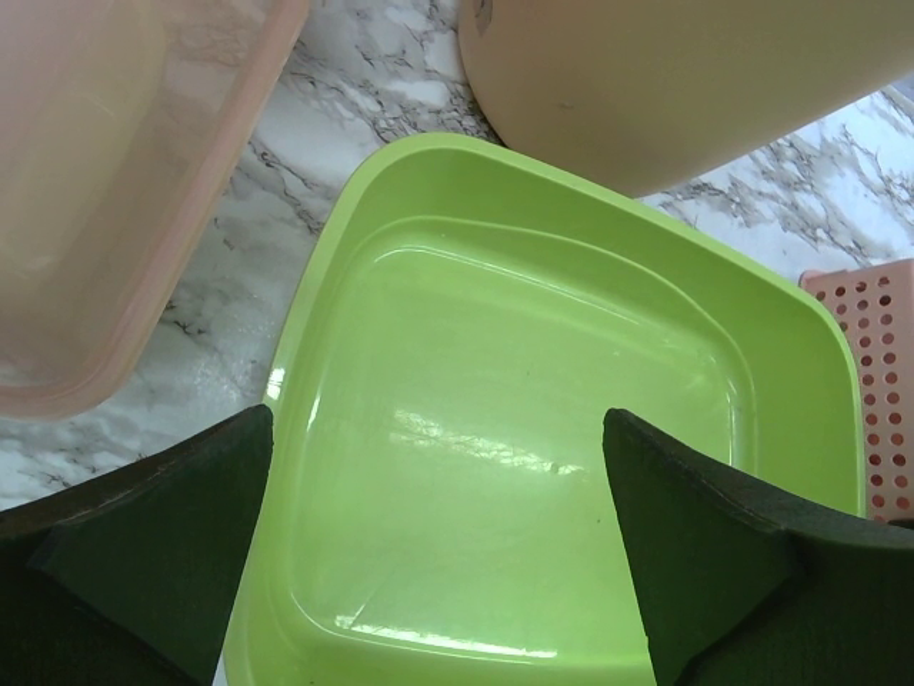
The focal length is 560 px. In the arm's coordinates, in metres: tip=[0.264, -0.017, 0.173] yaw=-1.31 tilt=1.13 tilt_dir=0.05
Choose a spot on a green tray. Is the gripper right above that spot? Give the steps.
Green tray: at (490, 299)
Where the gripper would land: (321, 443)
Error right in the image ≈ 0.097 m
Error up in the image ≈ 0.090 m
Image right, in the arm's axes = (cos(yaw), sin(yaw)) = (cos(-1.31), sin(-1.31)) = (0.258, -0.966)
Image up, in the arm's axes = (-sin(yaw), cos(yaw)) = (0.966, 0.258)
Move = error right × image right + error up × image up = 0.097 × (0.258, -0.966) + 0.090 × (0.966, 0.258) = (0.112, -0.070) m
Goal = tip + move = (0.264, -0.017) + (0.112, -0.070) = (0.376, -0.087) m
Length of the move = √(0.112² + (-0.070)²) = 0.132 m
Lined up (within 0.02 m)? 0.132 ≥ 0.02, so no
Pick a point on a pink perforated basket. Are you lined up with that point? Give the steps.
Pink perforated basket: at (871, 300)
Where the gripper would land: (321, 443)
Error right in the image ≈ 0.376 m
Error up in the image ≈ 0.107 m
Image right, in the arm's axes = (cos(yaw), sin(yaw)) = (cos(-1.31), sin(-1.31)) = (0.258, -0.966)
Image up, in the arm's axes = (-sin(yaw), cos(yaw)) = (0.966, 0.258)
Move = error right × image right + error up × image up = 0.376 × (0.258, -0.966) + 0.107 × (0.966, 0.258) = (0.200, -0.336) m
Goal = tip + move = (0.264, -0.017) + (0.200, -0.336) = (0.464, -0.353) m
Length of the move = √(0.200² + (-0.336)²) = 0.391 m
Lined up (within 0.02 m)? 0.391 ≥ 0.02, so no
